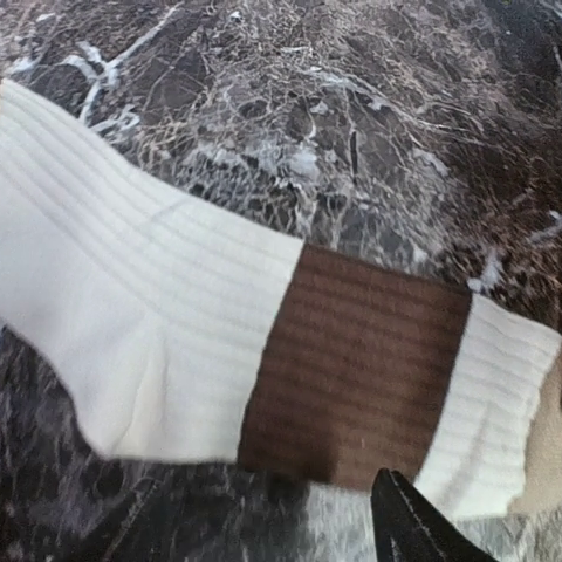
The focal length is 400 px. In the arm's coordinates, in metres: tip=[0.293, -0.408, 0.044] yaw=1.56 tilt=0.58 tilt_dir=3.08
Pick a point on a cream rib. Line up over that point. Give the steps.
Cream rib: at (472, 477)
Spot straight below the gripper: (269, 462)
Offset right in the image ≈ 0.074 m
Offset up in the image ≈ -0.013 m
Image right, in the arm's axes = (cos(yaw), sin(yaw)) = (cos(1.56), sin(1.56)) = (0.011, 1.000)
Image up, in the arm's axes = (-sin(yaw), cos(yaw)) = (-1.000, 0.011)
Move = offset right * image right + offset up * image up = 0.074 * (0.011, 1.000) + (-0.013) * (-1.000, 0.011) = (0.014, 0.074) m
Target = tip + move = (0.293, -0.408) + (0.014, 0.074) = (0.307, -0.334) m
Distance to move = sqrt(0.014^2 + 0.074^2) = 0.075 m
Lined up already (within 0.02 m)? 0.075 >= 0.02, so no
